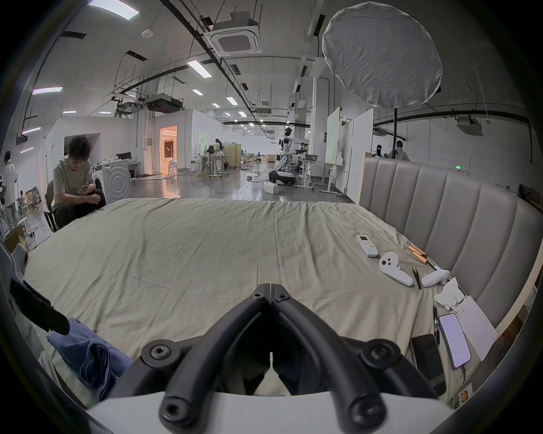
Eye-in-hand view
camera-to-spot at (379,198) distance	2.5ft
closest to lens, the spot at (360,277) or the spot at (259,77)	the spot at (360,277)
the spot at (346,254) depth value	1.6ft
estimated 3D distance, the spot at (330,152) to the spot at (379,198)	11.3ft
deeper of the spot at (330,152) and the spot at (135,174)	the spot at (135,174)
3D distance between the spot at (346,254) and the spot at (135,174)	26.2ft
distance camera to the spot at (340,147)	11.7ft
